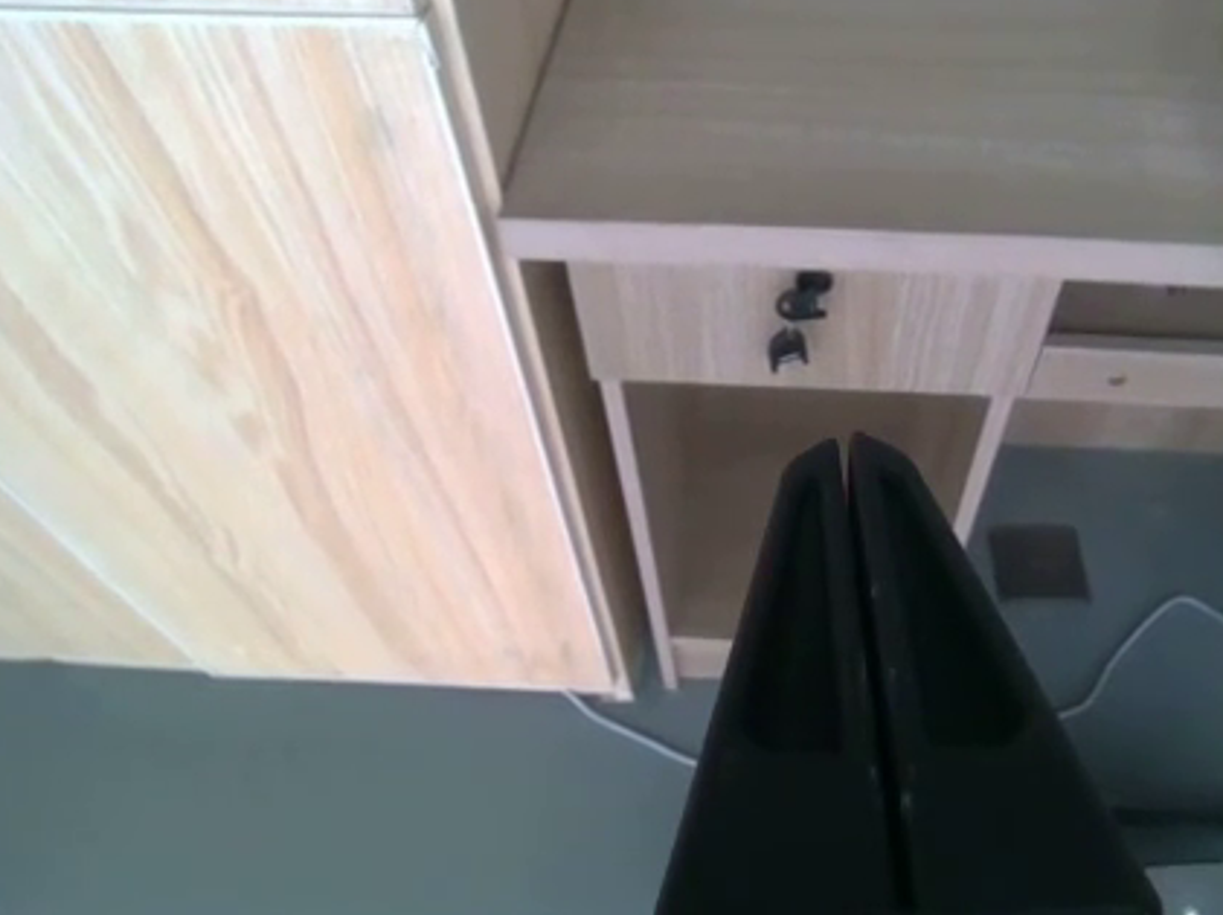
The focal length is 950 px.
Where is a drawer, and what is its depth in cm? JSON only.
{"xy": [913, 332], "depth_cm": 59.5}
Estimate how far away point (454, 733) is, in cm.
111.7
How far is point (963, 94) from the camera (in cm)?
58.2
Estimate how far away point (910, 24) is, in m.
0.623
